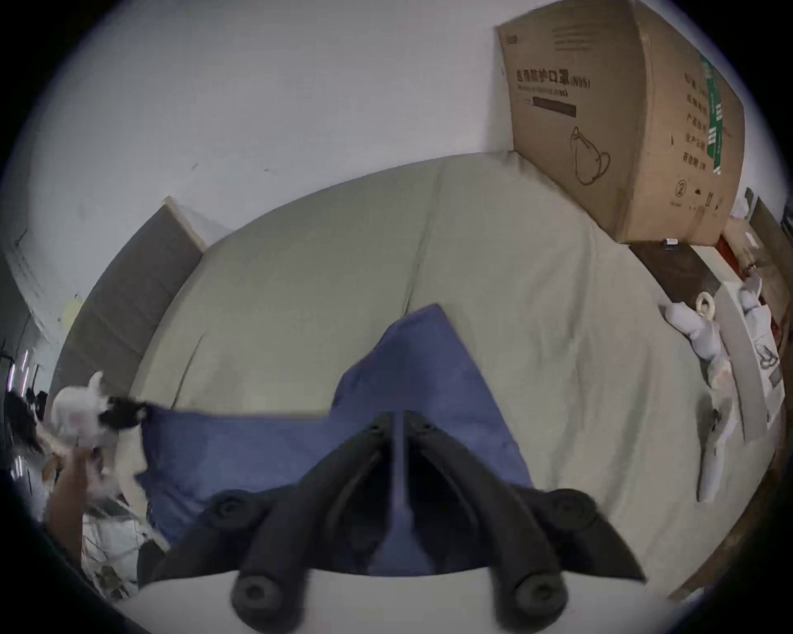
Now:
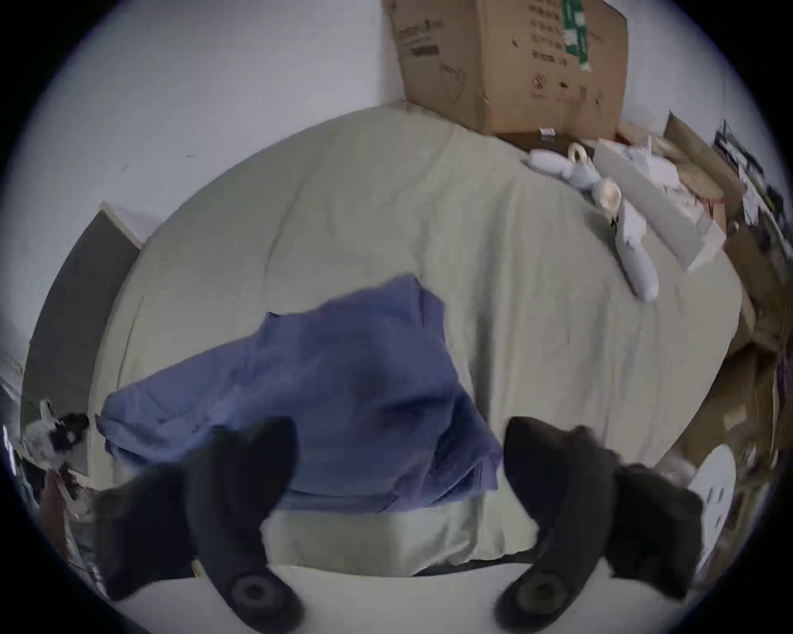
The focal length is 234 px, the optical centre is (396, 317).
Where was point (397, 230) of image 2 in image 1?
[544, 422]
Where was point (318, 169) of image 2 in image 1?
[436, 255]
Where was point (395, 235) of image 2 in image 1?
[542, 430]
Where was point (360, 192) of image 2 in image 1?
[501, 332]
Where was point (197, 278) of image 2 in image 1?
[279, 377]
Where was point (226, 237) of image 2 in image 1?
[317, 328]
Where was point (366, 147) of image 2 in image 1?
[493, 232]
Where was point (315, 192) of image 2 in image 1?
[439, 306]
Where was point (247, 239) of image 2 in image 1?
[348, 352]
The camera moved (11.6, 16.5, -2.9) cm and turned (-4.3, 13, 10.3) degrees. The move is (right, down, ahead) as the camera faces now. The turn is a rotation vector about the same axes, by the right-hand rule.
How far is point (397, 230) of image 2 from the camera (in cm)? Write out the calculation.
Same point in image 1: (544, 422)
Lens distortion: too large to triangulate
Depth by eye ≈ 25.6 cm
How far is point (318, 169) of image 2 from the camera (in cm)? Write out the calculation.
Same point in image 1: (436, 255)
Lens distortion: too large to triangulate
Depth by eye ≈ 39.1 cm
